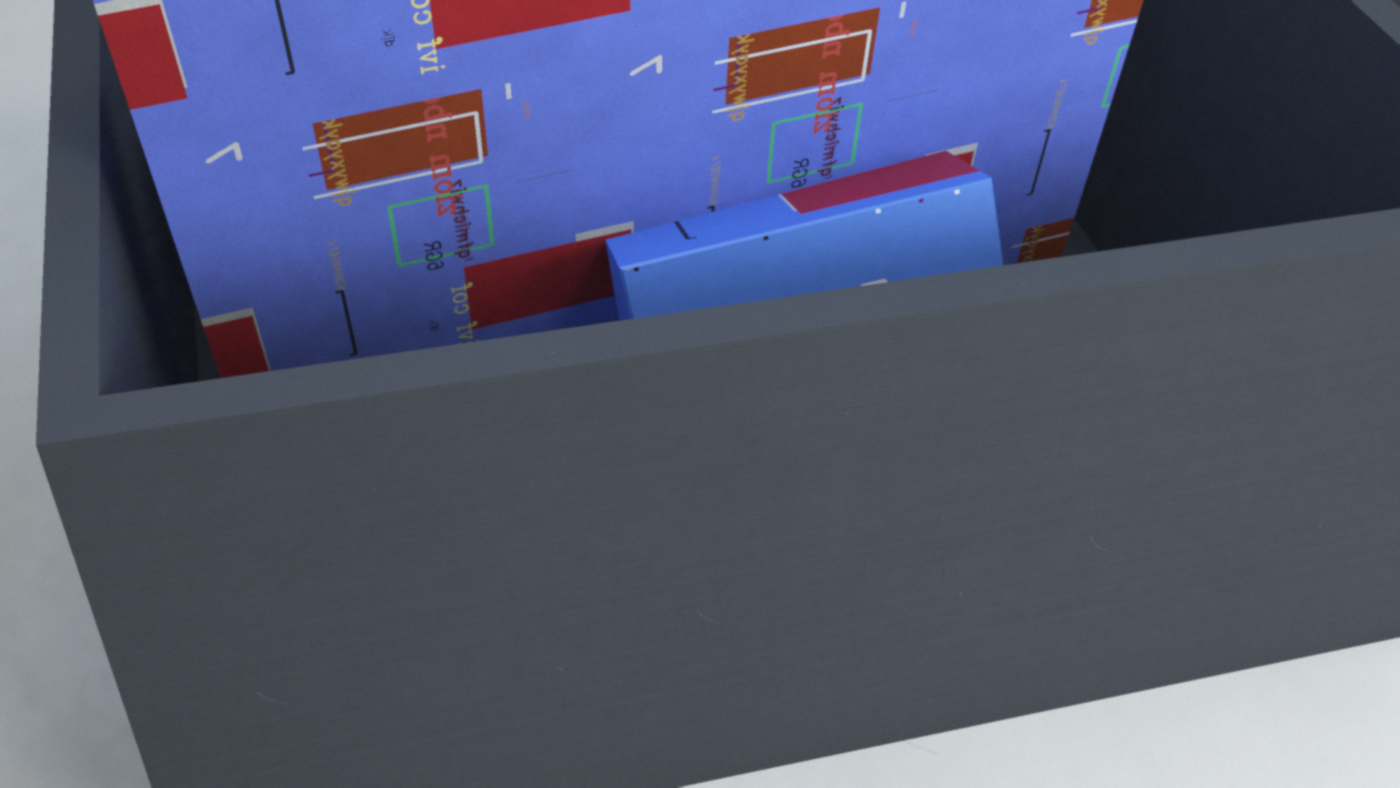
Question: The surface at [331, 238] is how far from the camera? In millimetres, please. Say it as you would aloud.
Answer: four hundred twenty-six millimetres

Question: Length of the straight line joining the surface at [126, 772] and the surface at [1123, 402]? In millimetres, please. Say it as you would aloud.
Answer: two hundred ninety-nine millimetres

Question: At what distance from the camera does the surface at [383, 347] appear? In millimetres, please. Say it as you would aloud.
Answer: four hundred sixty-seven millimetres

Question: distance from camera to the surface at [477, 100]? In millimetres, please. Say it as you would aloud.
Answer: four hundred five millimetres

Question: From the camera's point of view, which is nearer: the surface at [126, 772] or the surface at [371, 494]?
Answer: the surface at [371, 494]

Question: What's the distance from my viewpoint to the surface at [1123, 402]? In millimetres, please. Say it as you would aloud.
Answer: four hundred ten millimetres

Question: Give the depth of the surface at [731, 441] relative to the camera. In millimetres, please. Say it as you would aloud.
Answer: three hundred eighty-three millimetres

